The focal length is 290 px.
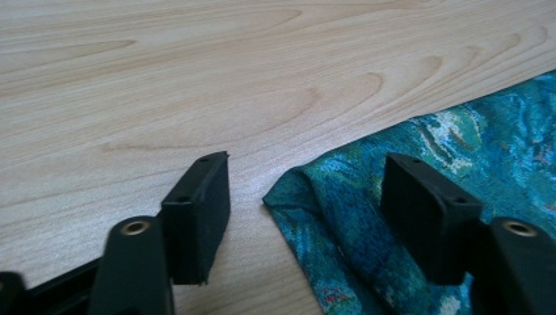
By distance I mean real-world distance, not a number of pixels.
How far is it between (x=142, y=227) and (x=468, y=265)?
0.251 feet

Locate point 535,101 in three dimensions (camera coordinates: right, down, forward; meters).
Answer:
(0.128, -0.028, 0.140)

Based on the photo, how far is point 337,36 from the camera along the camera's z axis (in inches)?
6.76

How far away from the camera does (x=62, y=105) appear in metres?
0.117

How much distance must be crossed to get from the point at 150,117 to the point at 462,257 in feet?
0.393

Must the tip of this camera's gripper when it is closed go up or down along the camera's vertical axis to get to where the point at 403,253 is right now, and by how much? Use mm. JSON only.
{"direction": "down", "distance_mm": 23}

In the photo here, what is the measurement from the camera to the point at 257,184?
11.4 cm

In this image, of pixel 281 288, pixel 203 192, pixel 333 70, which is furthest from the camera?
pixel 333 70

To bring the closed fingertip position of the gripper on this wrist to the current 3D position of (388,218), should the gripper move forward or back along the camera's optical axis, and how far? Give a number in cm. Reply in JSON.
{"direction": "back", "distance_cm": 2.2}

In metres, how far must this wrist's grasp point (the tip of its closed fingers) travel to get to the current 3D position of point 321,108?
0.043

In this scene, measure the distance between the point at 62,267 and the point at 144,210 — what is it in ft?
0.094

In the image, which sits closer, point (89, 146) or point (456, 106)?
point (89, 146)

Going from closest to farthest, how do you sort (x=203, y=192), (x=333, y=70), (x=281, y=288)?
(x=203, y=192) → (x=281, y=288) → (x=333, y=70)

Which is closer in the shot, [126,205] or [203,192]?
[203,192]

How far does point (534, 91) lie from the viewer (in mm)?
143

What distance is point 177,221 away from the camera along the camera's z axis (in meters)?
0.067

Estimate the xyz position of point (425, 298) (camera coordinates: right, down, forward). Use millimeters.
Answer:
(44, 42, 84)

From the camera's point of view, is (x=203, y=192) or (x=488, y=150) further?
(x=488, y=150)

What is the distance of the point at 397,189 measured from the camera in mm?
81

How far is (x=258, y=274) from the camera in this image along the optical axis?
0.320ft

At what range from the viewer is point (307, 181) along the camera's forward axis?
0.103m

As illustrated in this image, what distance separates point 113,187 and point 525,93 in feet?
0.631

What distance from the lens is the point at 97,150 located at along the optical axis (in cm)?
11.0

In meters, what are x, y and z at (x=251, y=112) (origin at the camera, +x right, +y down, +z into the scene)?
(-0.013, -0.021, 0.132)

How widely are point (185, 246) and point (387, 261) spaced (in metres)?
0.061

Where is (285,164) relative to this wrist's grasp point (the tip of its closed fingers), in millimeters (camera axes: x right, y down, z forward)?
(-7, -5, 7)

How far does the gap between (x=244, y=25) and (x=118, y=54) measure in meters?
0.068
